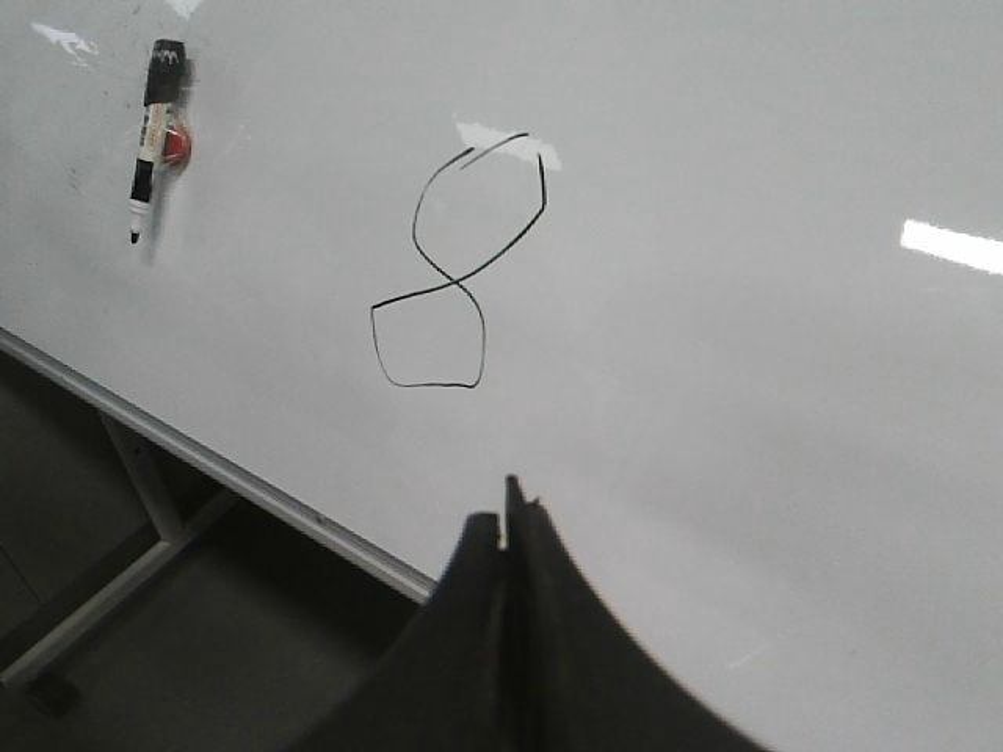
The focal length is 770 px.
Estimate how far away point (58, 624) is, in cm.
116.9
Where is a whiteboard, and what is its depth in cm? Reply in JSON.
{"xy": [740, 384], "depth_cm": 36.0}
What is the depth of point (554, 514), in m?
0.417
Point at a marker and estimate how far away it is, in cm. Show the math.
Location: (165, 74)
Edges: (137, 242), (171, 41)
Apparent size = sqrt((171 - 137)^2 + (242 - 41)^2) = 204 px
Actual size ≈ 14.6 cm
Depth = focal length * actual size / apparent size = 770 * 14.6 / 204 = 55.1 cm
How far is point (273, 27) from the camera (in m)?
0.500
